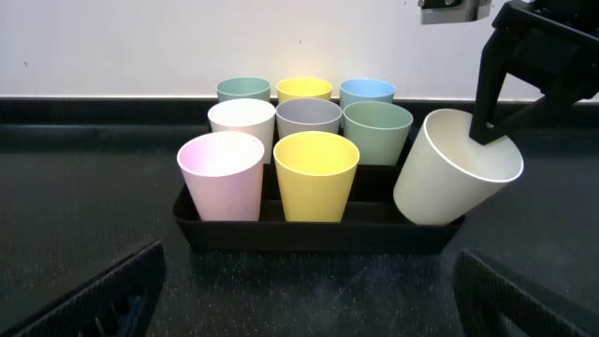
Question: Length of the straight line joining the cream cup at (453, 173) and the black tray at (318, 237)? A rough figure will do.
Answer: Looks like 12 cm.

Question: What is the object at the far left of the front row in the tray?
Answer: A pink cup

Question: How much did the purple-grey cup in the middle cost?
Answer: Can't tell from the photo

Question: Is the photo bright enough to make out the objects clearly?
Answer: Yes, it's well lit

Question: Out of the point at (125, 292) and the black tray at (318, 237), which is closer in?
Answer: It looks like the point at (125, 292) is nearer.

